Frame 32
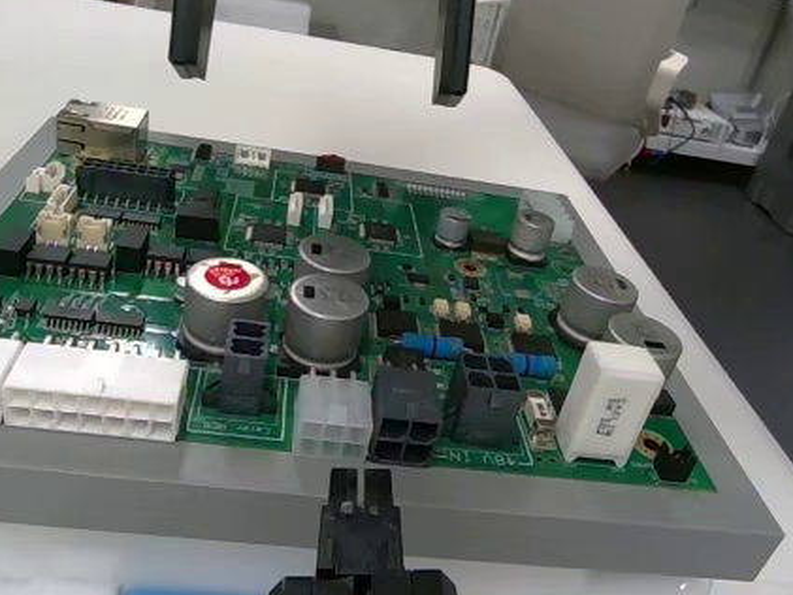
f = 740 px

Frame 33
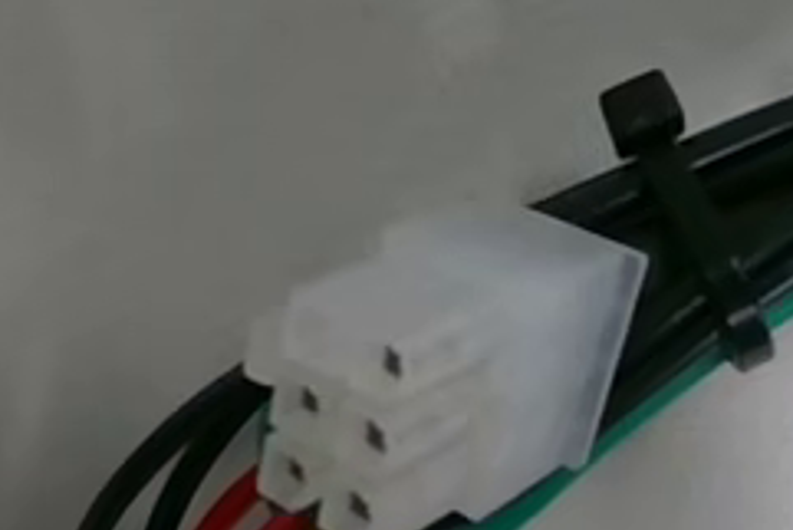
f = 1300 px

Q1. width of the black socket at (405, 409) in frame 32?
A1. 0.013 m.

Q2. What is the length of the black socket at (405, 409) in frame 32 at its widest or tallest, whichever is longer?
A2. 0.019 m.

